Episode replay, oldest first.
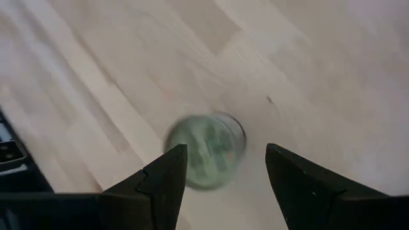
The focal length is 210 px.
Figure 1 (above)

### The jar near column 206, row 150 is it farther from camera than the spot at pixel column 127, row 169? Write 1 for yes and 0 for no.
0

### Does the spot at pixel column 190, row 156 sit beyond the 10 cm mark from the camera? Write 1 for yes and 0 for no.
1

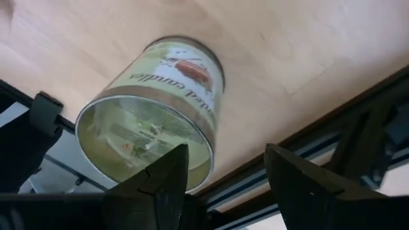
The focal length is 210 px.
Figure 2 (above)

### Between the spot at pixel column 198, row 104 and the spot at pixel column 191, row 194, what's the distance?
roughly 21.2 cm

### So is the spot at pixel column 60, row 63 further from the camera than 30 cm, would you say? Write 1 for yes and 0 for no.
0

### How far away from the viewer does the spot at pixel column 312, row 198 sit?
Maybe 6.6 cm.

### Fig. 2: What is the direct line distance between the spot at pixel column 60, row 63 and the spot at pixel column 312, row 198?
approx 22.5 cm

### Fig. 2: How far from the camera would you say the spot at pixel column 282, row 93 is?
Depth: 18.0 cm.

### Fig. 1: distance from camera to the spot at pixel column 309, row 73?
Close to 25.1 cm.

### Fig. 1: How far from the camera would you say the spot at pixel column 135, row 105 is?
Estimated at 32.1 cm.

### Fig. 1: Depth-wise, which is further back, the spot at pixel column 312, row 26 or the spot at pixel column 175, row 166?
The spot at pixel column 312, row 26, by depth.

